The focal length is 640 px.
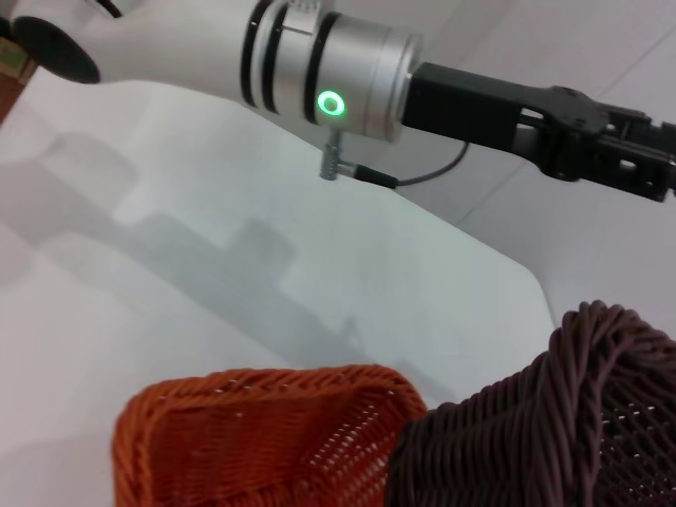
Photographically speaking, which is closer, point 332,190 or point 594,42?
point 332,190

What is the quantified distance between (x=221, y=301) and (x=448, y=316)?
261 millimetres

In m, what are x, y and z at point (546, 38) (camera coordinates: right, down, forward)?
(0.327, -0.351, 1.046)

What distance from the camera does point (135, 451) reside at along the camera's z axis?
27.2cm

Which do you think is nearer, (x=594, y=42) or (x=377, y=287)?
(x=377, y=287)

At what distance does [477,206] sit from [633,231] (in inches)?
12.22

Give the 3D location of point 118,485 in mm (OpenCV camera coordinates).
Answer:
(-92, 94, 264)

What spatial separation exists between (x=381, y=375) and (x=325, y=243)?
23.5 centimetres

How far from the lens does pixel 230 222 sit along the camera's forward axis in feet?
1.766

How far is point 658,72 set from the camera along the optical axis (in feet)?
2.626

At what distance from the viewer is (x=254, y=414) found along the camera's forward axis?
0.335 meters

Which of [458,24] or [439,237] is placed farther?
[458,24]

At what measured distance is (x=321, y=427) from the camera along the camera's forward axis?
0.386 metres

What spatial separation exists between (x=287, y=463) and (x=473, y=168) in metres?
0.767

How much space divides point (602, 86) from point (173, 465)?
782 mm

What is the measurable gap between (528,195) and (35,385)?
722 mm

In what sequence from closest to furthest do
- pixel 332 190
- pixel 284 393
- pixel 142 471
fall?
pixel 142 471 → pixel 284 393 → pixel 332 190

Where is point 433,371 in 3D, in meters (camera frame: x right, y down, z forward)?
(0.080, 0.106, 0.581)

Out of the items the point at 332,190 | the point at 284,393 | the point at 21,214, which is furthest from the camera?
the point at 332,190

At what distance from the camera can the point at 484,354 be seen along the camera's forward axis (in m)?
0.645

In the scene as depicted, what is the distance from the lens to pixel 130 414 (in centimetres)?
27.8

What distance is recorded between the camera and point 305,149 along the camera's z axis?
2.223 feet

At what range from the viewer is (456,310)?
0.664 meters
